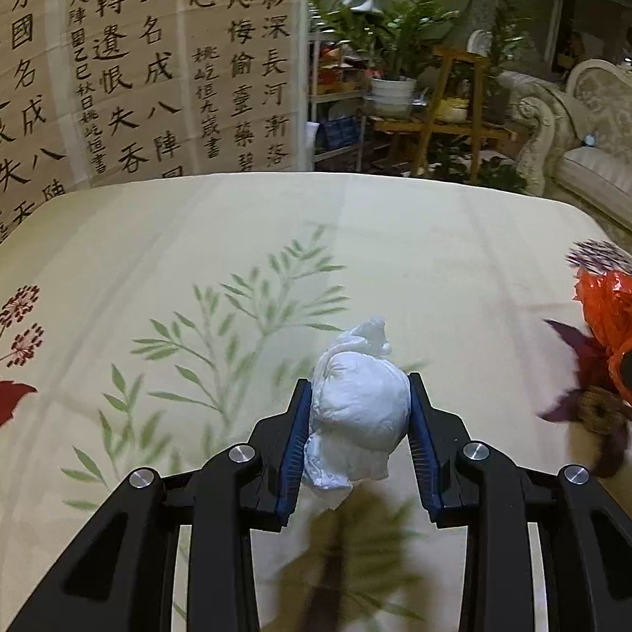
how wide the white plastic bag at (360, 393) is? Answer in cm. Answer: Somewhere near 2.8 centimetres.
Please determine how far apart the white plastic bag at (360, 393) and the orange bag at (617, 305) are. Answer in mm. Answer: Estimated: 124 millimetres.
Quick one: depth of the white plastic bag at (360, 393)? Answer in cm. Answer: The depth is 9.3 centimetres.
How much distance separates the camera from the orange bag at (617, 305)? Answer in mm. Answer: The camera is 122 millimetres from the orange bag at (617, 305).
